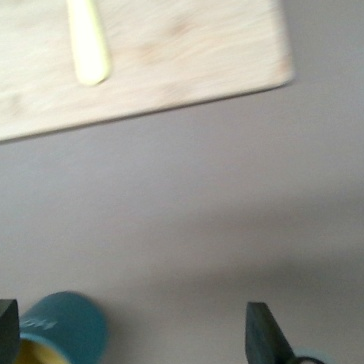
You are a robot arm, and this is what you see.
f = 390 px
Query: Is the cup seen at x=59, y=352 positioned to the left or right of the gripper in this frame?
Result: Should be left.
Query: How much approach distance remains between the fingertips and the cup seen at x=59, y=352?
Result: About 9.3 cm.
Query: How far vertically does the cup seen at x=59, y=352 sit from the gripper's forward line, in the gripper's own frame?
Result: The cup seen at x=59, y=352 is 7.8 cm down.
